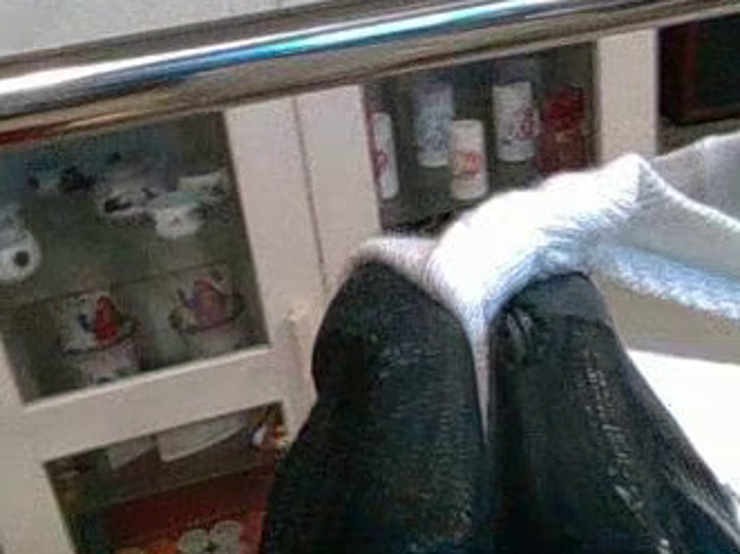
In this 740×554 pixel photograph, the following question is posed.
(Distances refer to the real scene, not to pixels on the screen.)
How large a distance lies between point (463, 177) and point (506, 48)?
0.671 m

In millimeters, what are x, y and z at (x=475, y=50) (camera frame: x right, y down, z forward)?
(27, -59, 235)

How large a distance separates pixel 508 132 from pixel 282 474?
903 millimetres

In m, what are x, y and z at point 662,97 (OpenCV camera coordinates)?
(0.320, -0.197, 0.980)

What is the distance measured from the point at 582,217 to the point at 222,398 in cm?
81.5

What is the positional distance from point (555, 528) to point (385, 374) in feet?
0.055

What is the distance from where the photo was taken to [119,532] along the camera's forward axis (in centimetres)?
112.0

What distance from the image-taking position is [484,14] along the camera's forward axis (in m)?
0.232

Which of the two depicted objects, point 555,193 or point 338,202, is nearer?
point 555,193

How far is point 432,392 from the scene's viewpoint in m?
0.068

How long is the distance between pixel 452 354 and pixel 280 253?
2.549ft

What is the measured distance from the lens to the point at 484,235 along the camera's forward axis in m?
0.086

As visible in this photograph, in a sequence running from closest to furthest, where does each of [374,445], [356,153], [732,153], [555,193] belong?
[374,445], [555,193], [732,153], [356,153]

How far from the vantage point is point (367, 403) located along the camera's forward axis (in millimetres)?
68

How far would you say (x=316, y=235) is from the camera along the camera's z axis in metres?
0.846

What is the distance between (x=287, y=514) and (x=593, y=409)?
0.024 metres

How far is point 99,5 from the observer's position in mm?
724

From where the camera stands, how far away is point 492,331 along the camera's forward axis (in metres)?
0.080

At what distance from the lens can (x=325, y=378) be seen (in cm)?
7.7

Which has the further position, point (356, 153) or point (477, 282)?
point (356, 153)

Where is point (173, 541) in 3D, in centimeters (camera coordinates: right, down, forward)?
(-23.9, 32.0, 111.8)

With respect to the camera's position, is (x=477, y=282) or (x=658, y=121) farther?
(x=658, y=121)

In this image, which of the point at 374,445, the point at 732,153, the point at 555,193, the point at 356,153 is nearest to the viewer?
the point at 374,445
